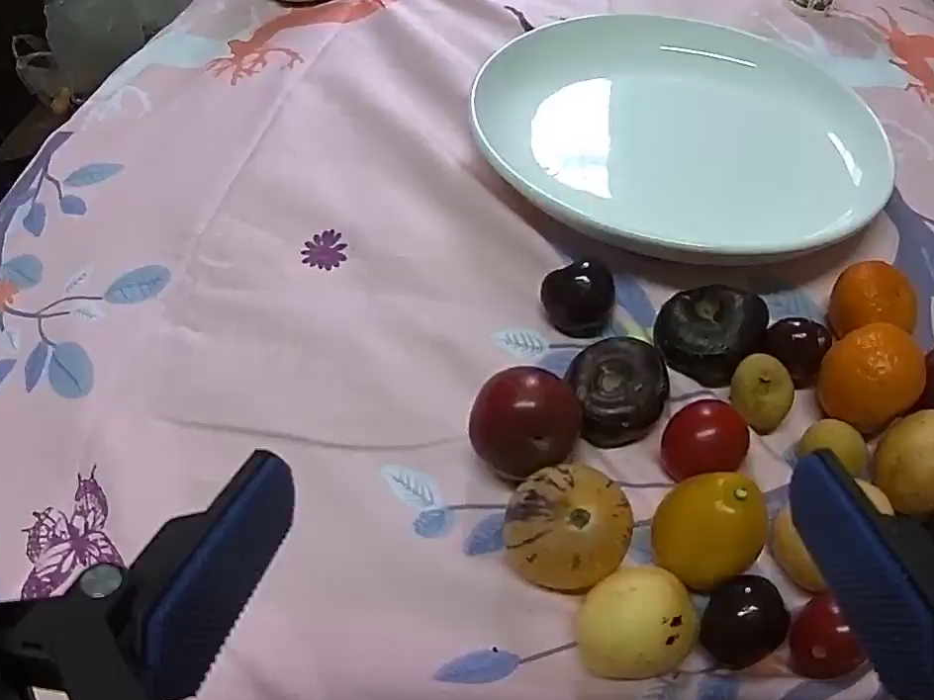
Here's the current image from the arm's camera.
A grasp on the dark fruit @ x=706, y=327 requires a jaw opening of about 4.3 cm.
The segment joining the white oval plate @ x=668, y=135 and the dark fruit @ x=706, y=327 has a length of 16.2 cm.
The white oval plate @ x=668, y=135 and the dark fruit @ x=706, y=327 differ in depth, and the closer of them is the dark fruit.
